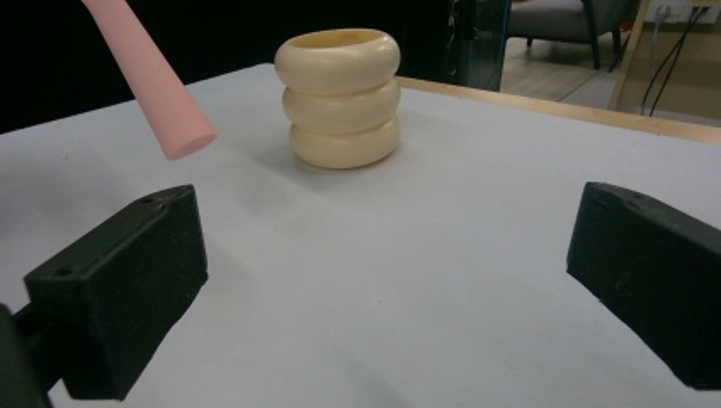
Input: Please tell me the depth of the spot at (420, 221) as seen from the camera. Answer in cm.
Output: 25.1
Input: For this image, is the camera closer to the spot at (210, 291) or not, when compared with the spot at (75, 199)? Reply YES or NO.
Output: YES
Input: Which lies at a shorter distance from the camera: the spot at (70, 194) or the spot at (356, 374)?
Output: spot at (356, 374)
